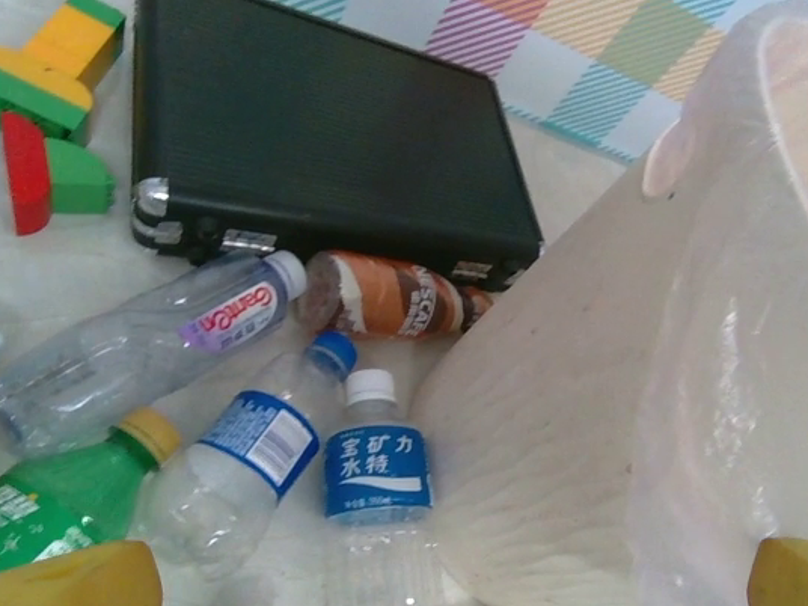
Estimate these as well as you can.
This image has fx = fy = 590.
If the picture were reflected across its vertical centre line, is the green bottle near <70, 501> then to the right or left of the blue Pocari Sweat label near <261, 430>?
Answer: right
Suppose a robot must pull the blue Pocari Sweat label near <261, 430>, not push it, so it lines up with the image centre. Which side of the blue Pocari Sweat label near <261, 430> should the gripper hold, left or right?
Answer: right
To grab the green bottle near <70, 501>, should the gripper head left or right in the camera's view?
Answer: left
